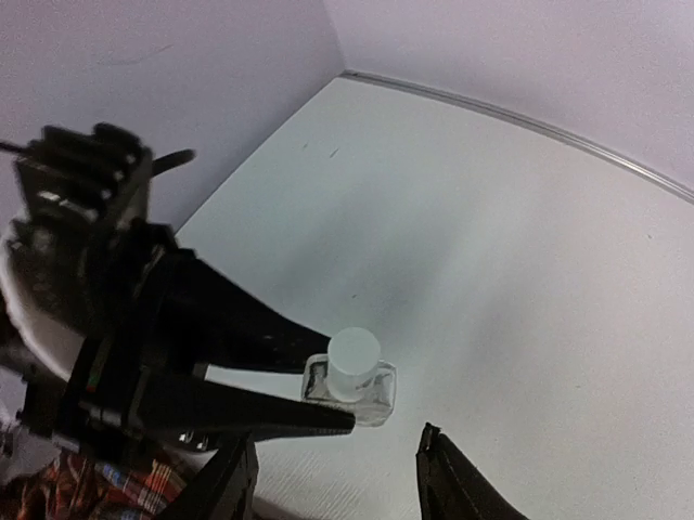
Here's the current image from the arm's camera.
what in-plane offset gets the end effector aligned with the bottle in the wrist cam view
right: 0.1 inches, then up: 0.3 inches
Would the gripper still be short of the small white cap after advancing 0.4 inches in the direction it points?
yes
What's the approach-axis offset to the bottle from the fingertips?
approx. 0.8 inches
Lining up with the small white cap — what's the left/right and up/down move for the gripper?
right: 0.1 inches, then up: 0.6 inches
